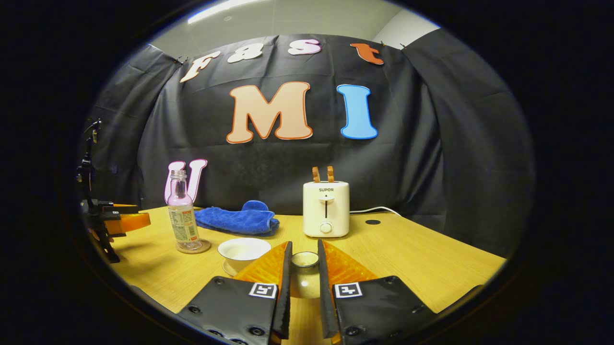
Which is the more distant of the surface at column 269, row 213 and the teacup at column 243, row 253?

the surface at column 269, row 213

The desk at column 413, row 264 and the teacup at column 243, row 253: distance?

31.9 centimeters

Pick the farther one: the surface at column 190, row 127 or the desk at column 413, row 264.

the surface at column 190, row 127

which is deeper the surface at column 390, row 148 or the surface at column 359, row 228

the surface at column 390, row 148

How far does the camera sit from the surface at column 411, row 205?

60.9 centimeters

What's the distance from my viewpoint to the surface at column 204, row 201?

67.9 centimeters

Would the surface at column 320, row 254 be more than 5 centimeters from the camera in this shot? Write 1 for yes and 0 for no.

1

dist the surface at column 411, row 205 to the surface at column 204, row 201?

105.0 centimeters

